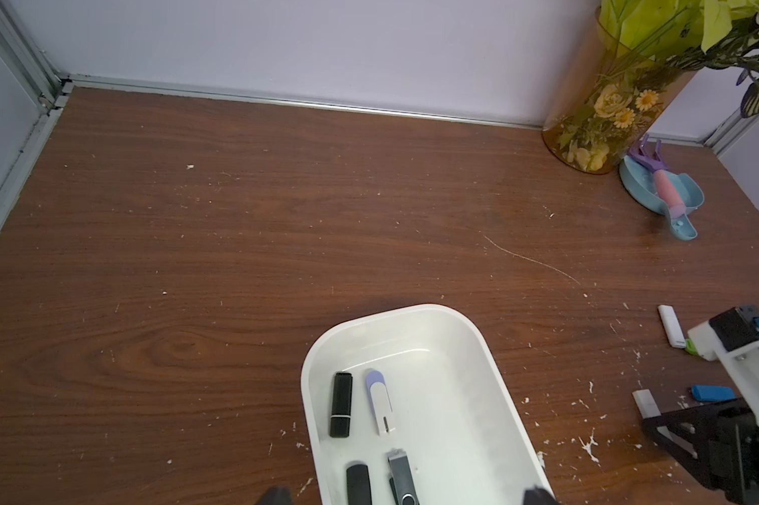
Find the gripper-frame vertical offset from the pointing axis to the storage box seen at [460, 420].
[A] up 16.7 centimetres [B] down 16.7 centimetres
[B] down 16.7 centimetres
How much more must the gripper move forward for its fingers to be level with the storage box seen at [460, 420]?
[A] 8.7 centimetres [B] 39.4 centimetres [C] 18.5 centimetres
[C] 18.5 centimetres
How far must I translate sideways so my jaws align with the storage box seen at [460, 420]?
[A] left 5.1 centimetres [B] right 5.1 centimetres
[B] right 5.1 centimetres
